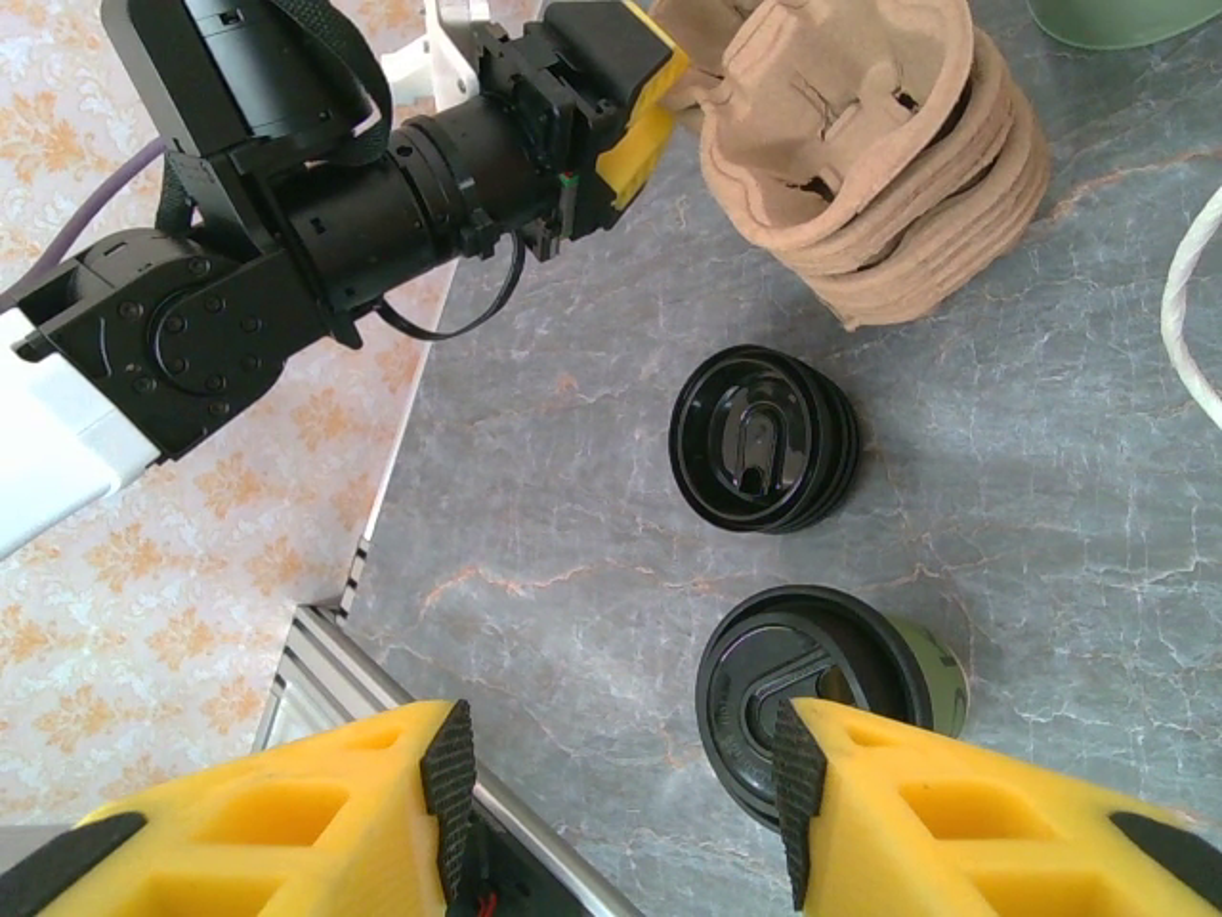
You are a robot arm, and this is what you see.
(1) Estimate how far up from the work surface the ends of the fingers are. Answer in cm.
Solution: 29.3
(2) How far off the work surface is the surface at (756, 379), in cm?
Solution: 5.1
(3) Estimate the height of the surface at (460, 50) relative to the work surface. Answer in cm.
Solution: 19.5
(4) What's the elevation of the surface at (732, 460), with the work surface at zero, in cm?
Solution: 4.4
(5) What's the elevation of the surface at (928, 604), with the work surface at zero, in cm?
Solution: 0.0
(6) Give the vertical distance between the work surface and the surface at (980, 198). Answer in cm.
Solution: 8.7
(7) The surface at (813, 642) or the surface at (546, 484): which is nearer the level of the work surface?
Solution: surface at (546, 484)
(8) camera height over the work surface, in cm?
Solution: 36.9
